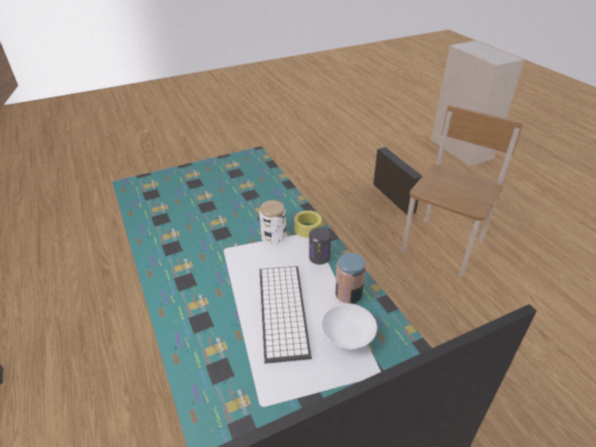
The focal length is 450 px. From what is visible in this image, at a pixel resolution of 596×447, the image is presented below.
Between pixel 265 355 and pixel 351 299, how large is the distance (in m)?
0.313

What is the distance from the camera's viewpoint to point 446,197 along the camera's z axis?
2.582m

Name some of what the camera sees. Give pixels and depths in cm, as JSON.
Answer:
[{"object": "keyboard", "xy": [283, 316], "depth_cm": 133.7}, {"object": "bowl", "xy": [348, 326], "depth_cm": 131.8}, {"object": "jar", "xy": [273, 223], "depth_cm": 153.7}]

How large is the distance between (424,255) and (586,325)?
938mm

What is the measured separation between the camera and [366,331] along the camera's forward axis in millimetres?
1294

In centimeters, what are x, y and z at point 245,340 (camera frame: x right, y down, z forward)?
(-15.0, 33.3, 128.8)

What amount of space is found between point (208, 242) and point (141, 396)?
3.296 feet

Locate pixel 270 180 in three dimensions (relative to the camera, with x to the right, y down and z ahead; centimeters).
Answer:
(-11.8, -18.5, 193.3)

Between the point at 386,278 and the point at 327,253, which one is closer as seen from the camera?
the point at 327,253

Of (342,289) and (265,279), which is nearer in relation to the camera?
(342,289)

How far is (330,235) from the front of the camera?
58.09 inches

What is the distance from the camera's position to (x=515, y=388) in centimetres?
215.4

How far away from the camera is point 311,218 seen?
66.33 inches

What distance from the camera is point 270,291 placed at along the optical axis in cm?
141.2

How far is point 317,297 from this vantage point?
1.411 meters

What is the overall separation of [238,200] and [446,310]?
1409 mm

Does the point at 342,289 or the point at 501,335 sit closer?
the point at 501,335

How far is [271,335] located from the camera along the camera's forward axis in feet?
4.196
